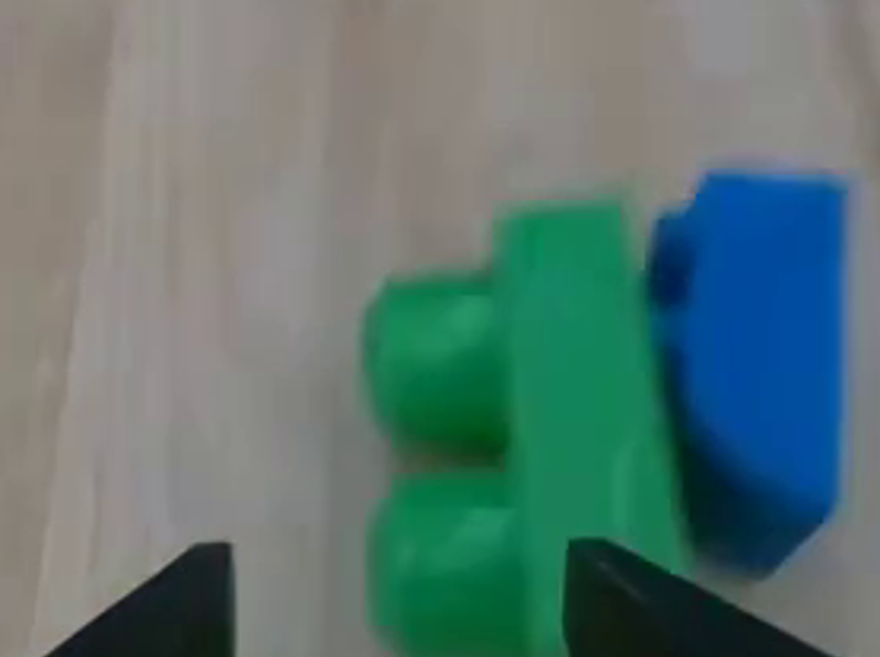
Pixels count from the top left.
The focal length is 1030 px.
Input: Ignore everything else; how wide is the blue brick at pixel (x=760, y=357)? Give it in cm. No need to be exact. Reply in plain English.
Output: To fit around the blue brick at pixel (x=760, y=357), the fingers should spread 2 cm.
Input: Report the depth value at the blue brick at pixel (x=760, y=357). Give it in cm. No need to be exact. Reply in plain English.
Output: The distance from the camera to the blue brick at pixel (x=760, y=357) is 13 cm.
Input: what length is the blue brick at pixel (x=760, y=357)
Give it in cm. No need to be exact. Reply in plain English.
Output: Along its longest axis, the blue brick at pixel (x=760, y=357) measures 6 cm.
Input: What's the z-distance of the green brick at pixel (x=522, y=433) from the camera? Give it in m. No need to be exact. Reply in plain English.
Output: Seen from the camera, the green brick at pixel (x=522, y=433) lies at a depth of 0.13 m.
